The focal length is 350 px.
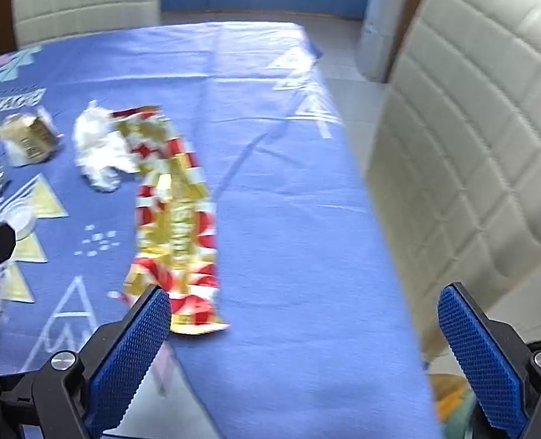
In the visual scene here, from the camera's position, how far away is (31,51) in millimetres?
490

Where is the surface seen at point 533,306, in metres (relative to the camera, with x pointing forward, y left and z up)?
(1.020, -0.986, -0.356)

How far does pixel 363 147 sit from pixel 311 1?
1906 mm

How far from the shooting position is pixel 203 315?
0.670ft

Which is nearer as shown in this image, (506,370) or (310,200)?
(506,370)

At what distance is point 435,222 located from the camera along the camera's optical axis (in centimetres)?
45.0

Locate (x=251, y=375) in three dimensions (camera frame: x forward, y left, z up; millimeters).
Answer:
(199, 13, -96)

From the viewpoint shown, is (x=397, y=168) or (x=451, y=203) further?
(x=397, y=168)

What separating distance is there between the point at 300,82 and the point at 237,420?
0.37 metres

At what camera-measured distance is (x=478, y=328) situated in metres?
0.08

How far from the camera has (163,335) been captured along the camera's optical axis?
11.1 centimetres

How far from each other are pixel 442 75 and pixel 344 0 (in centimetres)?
284.3

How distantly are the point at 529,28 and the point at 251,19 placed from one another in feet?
9.10

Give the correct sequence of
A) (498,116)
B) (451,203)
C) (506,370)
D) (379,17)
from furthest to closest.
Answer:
(379,17) → (451,203) → (498,116) → (506,370)

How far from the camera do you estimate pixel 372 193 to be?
2.170 feet

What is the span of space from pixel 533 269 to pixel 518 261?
0.03 metres

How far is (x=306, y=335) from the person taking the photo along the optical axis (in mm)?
217

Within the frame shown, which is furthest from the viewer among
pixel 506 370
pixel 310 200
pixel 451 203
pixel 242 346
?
pixel 451 203

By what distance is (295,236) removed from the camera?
0.27m

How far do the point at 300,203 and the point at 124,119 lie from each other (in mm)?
162

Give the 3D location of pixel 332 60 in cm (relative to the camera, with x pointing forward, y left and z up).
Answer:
(214.2, -40.3, 106.7)

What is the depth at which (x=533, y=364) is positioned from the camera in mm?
60
